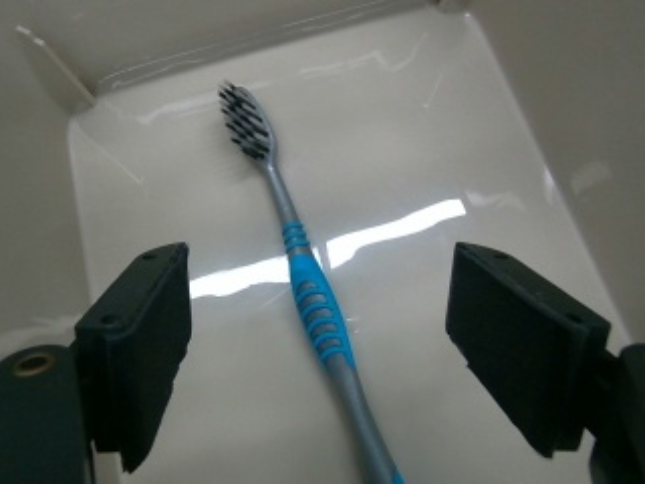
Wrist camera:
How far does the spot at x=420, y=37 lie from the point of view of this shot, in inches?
7.1 in.
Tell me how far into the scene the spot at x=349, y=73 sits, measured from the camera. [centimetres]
Somewhere near 17.6 cm.
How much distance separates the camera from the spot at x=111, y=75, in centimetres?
Depth: 16.8 cm.
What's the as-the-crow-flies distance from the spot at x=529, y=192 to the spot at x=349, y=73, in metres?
roughly 0.081 m
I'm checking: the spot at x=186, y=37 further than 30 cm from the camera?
No
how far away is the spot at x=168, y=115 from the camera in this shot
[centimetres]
Approximately 17.1 cm.
